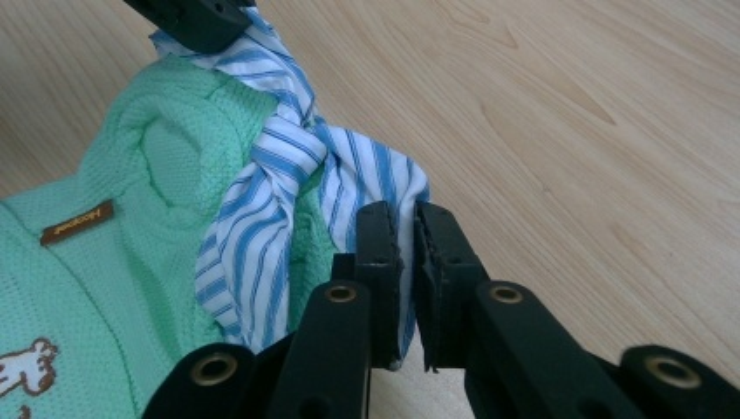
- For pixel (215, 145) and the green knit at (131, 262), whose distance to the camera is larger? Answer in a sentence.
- Comparing pixel (215, 145) with the green knit at (131, 262), the object at greater depth is the green knit at (131, 262).
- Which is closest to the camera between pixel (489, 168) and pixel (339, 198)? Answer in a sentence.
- Between pixel (489, 168) and pixel (339, 198), the one that comes first in depth is pixel (339, 198).
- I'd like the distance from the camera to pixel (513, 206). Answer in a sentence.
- From the viewpoint of this photo, pixel (513, 206) is 0.186 meters away.
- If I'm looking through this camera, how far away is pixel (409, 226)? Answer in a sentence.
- Along the camera's viewing axis, pixel (409, 226) is 0.088 meters out.
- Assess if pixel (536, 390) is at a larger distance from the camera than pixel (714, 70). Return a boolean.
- false
